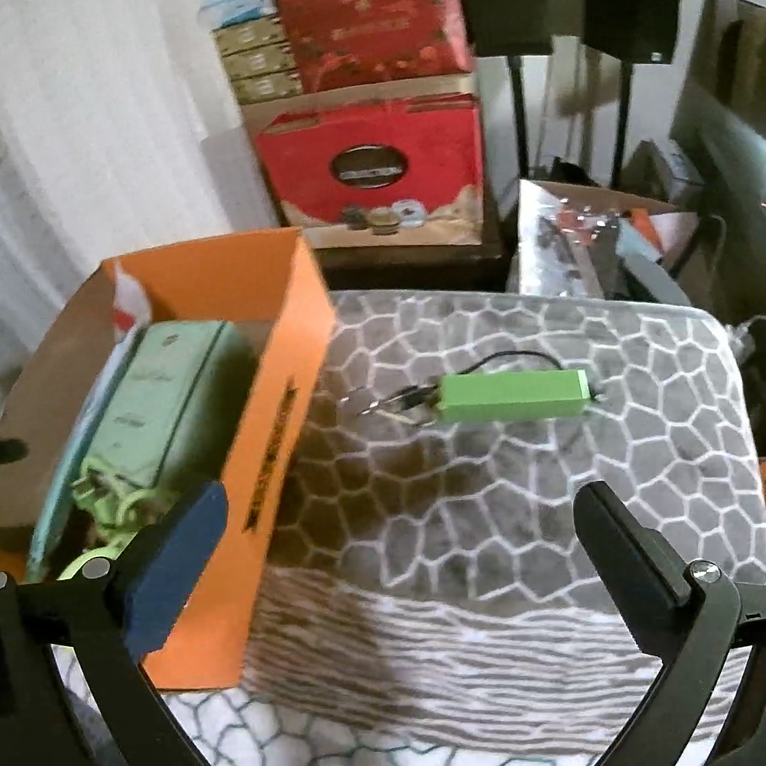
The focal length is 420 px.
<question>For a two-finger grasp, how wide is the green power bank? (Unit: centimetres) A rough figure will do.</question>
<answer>Approx. 3 centimeters</answer>
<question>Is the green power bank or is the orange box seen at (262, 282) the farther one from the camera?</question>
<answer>The orange box</answer>
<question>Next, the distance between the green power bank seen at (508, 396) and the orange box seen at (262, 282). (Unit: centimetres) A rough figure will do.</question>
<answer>Approx. 21 centimeters</answer>
